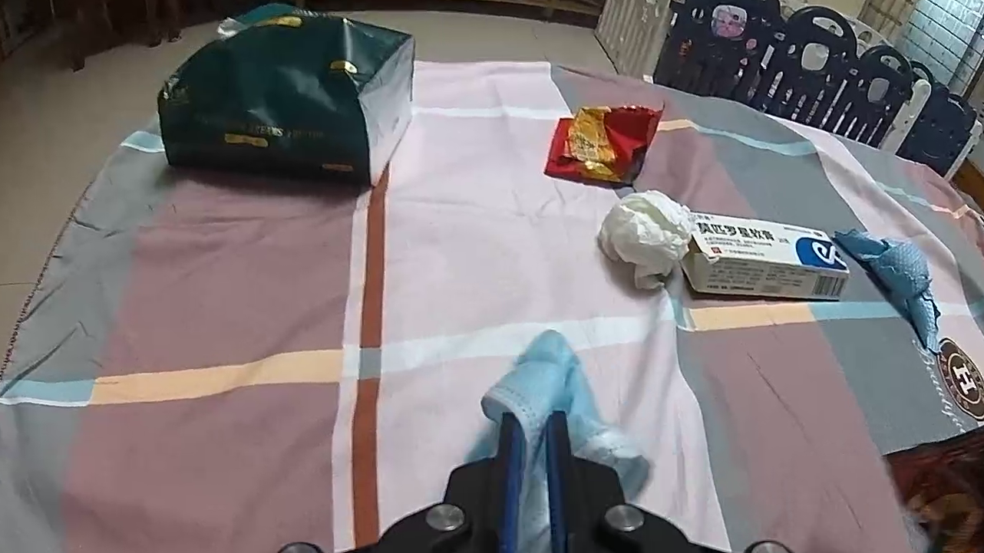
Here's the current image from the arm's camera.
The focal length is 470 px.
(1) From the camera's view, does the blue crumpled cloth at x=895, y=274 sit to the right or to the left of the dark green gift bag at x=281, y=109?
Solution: right
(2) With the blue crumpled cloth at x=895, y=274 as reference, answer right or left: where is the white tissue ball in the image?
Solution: left
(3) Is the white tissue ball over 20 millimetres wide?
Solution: yes
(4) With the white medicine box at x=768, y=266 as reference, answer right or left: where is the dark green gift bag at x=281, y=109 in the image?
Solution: left
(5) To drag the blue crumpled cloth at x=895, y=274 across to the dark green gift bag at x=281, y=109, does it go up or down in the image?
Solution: up
